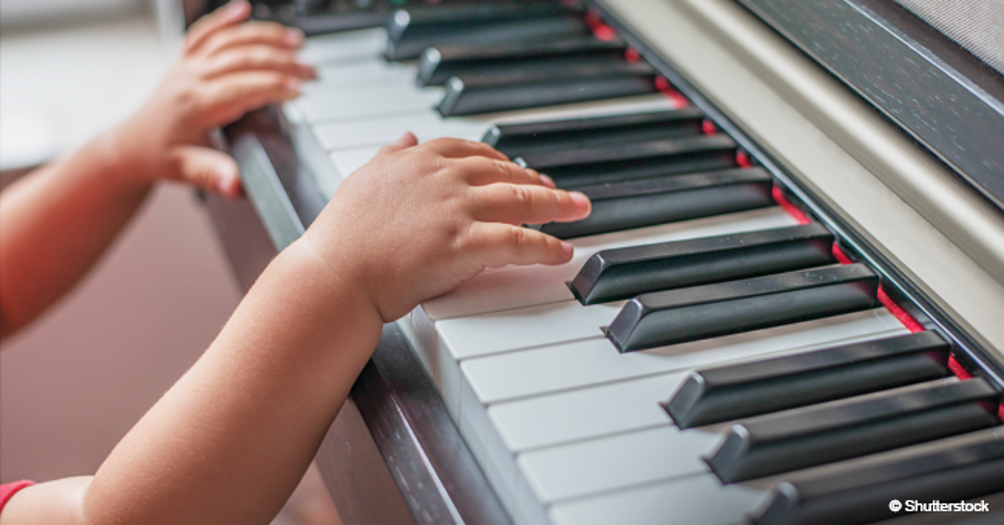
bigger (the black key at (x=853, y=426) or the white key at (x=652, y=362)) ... The white key
